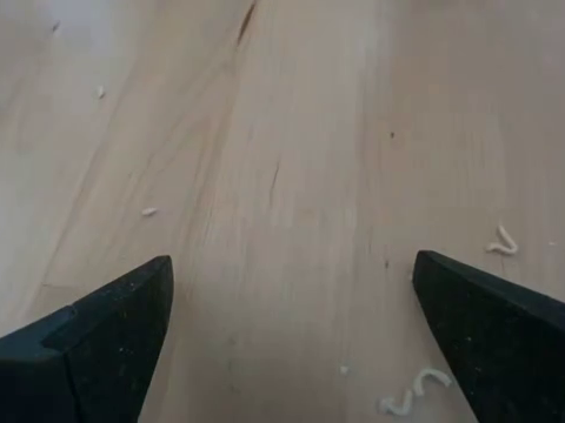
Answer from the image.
Prompt: What is the depth value of the surface at (150, 99)?
Response: Estimated at 14.3 centimetres.

Prompt: what is distance of the surface at (92, 112) to the camera
Response: Roughly 14.1 centimetres from the viewpoint.

Prompt: camera to the surface at (464, 247) distance pls
Response: Depth: 11.4 centimetres.

Prompt: Please tell me whether the surface at (199, 219) or the surface at (298, 81) is farther from the camera.
Response: I'd go with the surface at (298, 81).

Prompt: Tell me if the surface at (273, 89) is nearer to the camera than 34 centimetres.
Response: Yes

